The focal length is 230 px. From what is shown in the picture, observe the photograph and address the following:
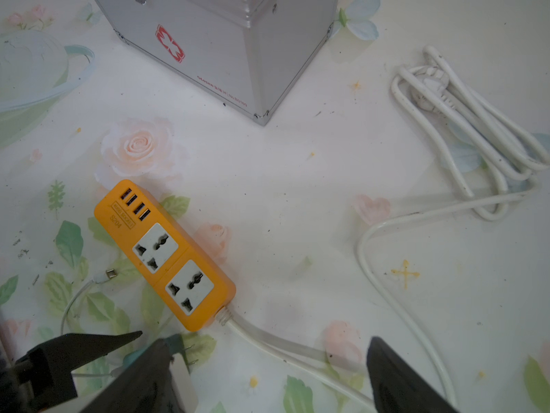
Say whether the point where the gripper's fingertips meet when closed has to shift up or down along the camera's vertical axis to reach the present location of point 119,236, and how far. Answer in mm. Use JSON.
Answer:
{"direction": "up", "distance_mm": 27}

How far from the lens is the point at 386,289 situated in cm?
22.3

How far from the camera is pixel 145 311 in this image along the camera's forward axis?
0.23 meters

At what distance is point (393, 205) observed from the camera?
0.816ft

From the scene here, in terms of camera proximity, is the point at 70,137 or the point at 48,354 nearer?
the point at 48,354

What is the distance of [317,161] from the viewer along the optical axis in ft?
0.88

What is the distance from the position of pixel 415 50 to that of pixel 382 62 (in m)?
0.04

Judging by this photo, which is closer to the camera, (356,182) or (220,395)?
(220,395)

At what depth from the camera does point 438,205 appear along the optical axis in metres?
0.25

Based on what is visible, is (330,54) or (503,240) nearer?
(503,240)

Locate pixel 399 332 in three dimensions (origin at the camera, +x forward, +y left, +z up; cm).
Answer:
(21.4, -11.6, -11.0)

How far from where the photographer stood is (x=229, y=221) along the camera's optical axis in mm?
251

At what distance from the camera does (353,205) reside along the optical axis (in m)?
0.25

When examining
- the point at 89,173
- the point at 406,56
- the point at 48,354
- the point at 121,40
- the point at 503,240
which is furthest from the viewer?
the point at 121,40

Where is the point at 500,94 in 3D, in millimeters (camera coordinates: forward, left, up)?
(280, -260, 120)

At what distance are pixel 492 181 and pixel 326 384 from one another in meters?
0.25

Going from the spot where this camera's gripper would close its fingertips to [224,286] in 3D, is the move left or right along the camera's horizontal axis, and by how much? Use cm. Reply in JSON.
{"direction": "left", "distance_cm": 4.3}

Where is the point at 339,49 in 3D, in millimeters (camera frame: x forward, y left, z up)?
(312, -83, 191)

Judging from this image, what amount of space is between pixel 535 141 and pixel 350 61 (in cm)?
21.0

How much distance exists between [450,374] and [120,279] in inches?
12.90

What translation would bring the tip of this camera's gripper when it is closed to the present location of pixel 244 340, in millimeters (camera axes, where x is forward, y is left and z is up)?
(124, 27, -66)

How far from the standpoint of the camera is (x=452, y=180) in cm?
25.4

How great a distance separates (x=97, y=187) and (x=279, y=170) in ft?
0.71

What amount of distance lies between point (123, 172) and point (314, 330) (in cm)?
27.1

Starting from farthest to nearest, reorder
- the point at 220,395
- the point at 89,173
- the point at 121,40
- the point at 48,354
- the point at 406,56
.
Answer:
1. the point at 121,40
2. the point at 406,56
3. the point at 89,173
4. the point at 220,395
5. the point at 48,354

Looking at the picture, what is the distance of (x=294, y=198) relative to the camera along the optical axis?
0.26 m

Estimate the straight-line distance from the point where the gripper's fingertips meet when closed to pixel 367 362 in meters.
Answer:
0.04
